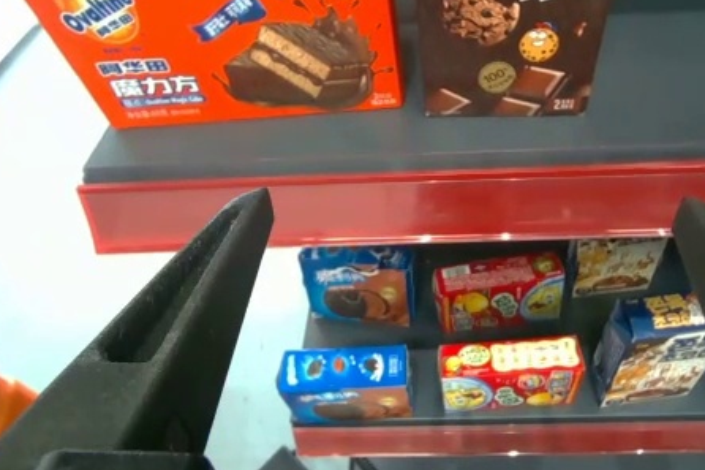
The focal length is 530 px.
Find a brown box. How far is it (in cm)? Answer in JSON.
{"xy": [514, 3], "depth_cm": 23.2}
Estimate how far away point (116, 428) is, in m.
0.069
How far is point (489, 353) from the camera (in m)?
0.536
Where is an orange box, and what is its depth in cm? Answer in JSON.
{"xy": [218, 35], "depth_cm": 25.7}
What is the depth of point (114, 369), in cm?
7.7
